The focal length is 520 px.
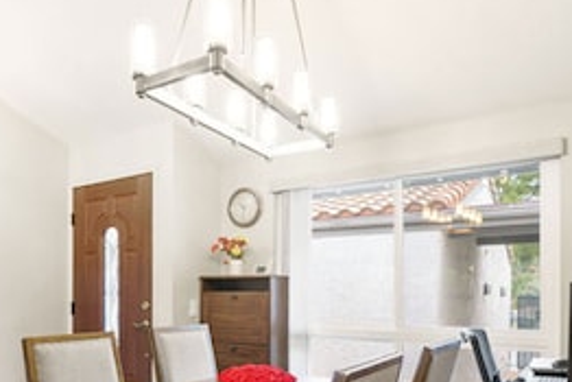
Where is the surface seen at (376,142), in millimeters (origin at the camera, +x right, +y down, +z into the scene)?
(566, -279, 3792)

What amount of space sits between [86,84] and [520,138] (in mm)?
2813

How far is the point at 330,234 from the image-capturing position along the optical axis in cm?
410

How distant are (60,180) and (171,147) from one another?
118cm

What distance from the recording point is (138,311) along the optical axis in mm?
3833

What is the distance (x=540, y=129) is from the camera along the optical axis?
11.0 ft

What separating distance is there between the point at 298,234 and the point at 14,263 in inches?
88.9

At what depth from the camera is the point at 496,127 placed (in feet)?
11.3

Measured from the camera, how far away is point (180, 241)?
3.82 metres

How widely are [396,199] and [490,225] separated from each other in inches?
24.2

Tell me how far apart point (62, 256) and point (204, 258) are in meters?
1.30

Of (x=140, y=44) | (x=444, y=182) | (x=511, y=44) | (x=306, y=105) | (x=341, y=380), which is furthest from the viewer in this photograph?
(x=444, y=182)

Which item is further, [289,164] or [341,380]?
[289,164]

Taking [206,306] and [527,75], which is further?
[206,306]

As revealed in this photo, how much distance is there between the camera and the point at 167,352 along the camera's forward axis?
8.08 feet

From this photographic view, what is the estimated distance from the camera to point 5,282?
3.70 m

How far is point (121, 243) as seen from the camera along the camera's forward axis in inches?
158

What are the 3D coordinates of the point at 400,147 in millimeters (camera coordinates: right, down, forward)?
(707, -240, 3705)

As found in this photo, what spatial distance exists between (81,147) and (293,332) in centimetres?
238

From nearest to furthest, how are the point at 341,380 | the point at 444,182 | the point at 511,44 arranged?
1. the point at 341,380
2. the point at 511,44
3. the point at 444,182

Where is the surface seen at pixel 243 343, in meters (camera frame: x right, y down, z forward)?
(-0.32, 1.10, 3.54)

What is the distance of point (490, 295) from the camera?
3.47 metres
